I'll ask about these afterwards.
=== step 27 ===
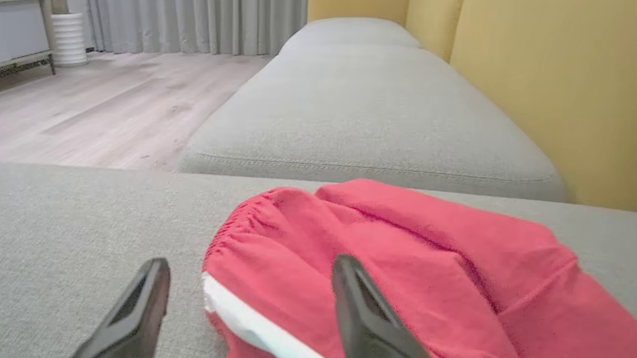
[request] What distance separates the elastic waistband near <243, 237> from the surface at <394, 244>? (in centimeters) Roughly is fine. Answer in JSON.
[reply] {"value_cm": 8}
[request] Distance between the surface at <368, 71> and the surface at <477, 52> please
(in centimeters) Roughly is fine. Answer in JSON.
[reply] {"value_cm": 39}
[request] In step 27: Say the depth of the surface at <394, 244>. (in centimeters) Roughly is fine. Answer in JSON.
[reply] {"value_cm": 22}
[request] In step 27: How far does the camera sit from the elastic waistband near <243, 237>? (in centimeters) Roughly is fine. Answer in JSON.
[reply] {"value_cm": 20}
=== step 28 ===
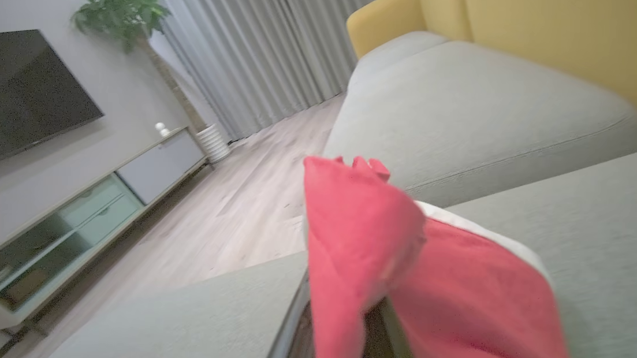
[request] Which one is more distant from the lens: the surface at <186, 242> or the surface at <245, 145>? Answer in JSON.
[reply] {"value": "surface at <245, 145>"}
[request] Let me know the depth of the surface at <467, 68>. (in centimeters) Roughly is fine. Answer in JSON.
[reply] {"value_cm": 72}
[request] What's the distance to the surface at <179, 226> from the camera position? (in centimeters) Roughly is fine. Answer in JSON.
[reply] {"value_cm": 195}
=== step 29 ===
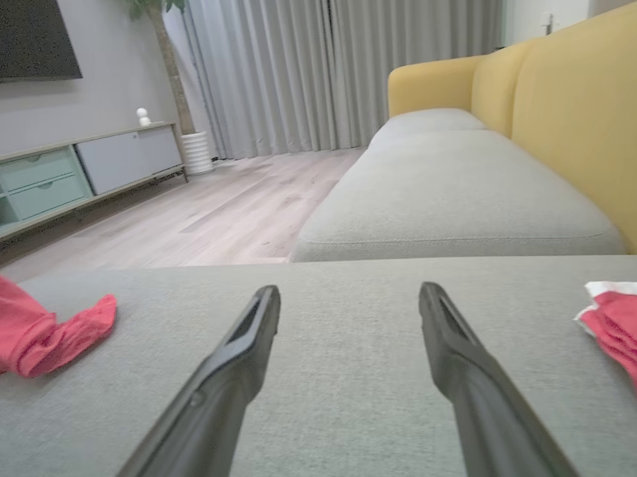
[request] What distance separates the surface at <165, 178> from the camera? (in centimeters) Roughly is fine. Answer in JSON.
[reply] {"value_cm": 336}
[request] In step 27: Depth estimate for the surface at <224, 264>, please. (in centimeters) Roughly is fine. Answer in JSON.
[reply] {"value_cm": 18}
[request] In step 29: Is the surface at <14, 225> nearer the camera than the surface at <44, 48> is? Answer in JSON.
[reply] {"value": true}
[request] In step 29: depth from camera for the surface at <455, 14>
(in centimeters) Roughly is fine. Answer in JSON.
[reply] {"value_cm": 304}
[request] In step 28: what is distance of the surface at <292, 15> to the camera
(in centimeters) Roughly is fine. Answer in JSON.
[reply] {"value_cm": 328}
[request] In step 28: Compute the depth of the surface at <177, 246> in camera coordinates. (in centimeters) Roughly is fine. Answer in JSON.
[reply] {"value_cm": 166}
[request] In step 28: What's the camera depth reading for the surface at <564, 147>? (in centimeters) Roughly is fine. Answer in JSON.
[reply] {"value_cm": 36}
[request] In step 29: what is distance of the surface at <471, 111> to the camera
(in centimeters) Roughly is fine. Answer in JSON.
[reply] {"value_cm": 240}
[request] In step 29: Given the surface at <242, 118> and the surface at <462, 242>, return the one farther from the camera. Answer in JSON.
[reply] {"value": "surface at <242, 118>"}
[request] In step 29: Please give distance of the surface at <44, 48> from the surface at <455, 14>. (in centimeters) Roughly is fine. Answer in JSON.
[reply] {"value_cm": 305}
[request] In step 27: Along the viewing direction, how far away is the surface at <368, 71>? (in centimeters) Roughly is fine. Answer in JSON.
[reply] {"value_cm": 99}
